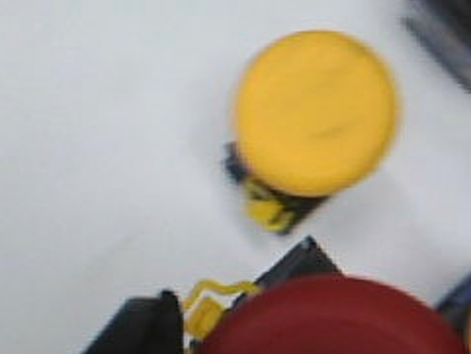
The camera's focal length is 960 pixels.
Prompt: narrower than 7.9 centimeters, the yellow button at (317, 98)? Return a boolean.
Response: true

